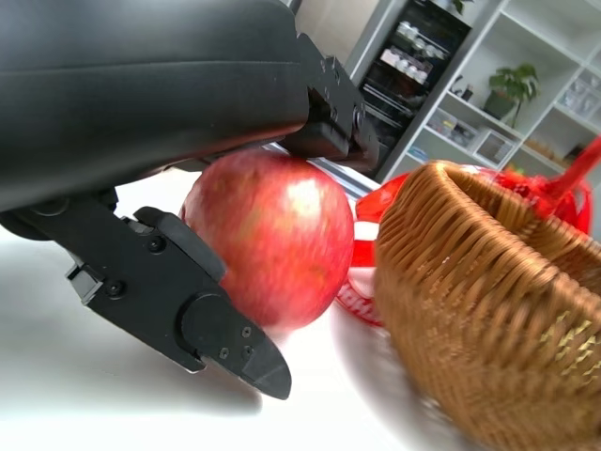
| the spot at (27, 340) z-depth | 0.105 m |
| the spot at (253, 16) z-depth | 0.071 m |
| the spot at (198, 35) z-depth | 0.063 m |
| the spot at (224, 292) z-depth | 0.097 m |
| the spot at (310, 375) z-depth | 0.144 m |
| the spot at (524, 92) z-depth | 3.194 m |
